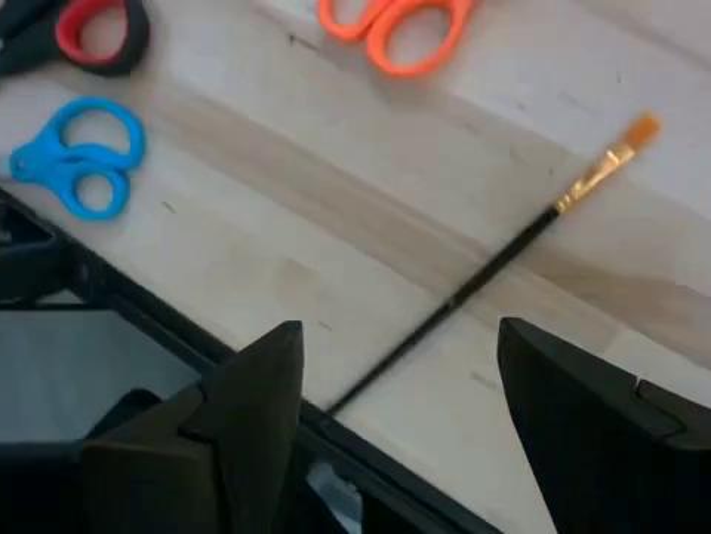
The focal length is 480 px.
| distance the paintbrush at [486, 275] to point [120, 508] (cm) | 16.5 |
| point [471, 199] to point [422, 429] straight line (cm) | 10.0 |
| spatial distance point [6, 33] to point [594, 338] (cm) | 30.4 |
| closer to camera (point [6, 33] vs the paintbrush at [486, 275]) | paintbrush at [486, 275] |
